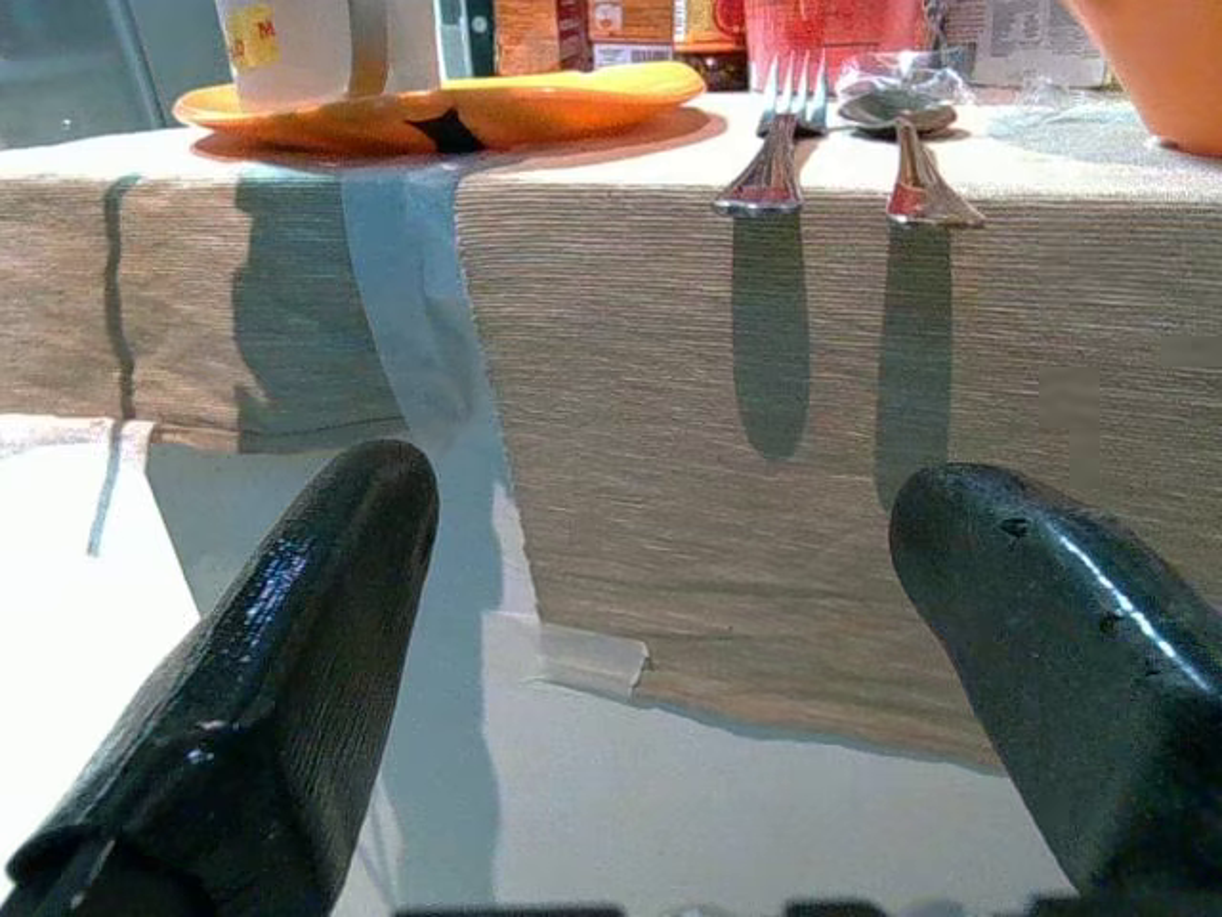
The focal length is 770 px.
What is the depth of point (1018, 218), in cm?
18.5
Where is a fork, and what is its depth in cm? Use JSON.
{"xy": [766, 190], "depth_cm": 18.4}
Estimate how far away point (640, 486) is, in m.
0.267
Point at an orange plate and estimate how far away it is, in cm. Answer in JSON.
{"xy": [503, 113], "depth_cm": 25.3}
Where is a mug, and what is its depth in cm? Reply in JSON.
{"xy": [298, 52], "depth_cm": 28.1}
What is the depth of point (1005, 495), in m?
0.083
